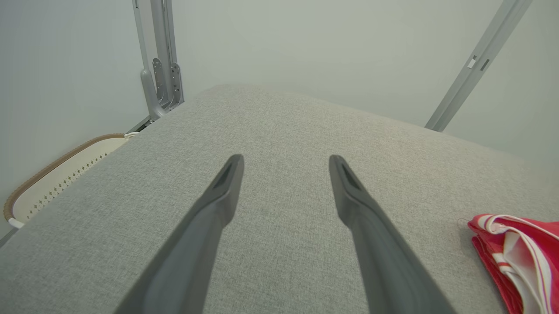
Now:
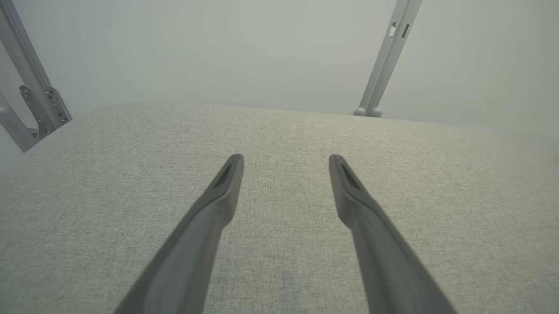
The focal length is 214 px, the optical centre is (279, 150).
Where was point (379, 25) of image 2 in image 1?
[461, 55]
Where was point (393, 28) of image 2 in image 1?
[473, 60]
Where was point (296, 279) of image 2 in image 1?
[382, 202]
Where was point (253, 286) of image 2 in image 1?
hidden
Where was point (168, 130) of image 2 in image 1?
[286, 104]
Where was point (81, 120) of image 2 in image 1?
[222, 87]
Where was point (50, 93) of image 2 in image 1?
[173, 68]
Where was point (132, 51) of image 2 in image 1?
[244, 46]
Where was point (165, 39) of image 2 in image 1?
[272, 41]
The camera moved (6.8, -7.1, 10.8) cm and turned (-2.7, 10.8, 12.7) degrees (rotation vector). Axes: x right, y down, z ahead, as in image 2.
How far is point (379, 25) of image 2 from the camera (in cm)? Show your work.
Same point in image 1: (461, 55)
Lens distortion: too large to triangulate
Depth by eye: about 56.3 cm
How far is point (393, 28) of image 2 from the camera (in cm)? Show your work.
Same point in image 1: (473, 60)
Lens distortion: too large to triangulate
Depth by eye: about 57.0 cm
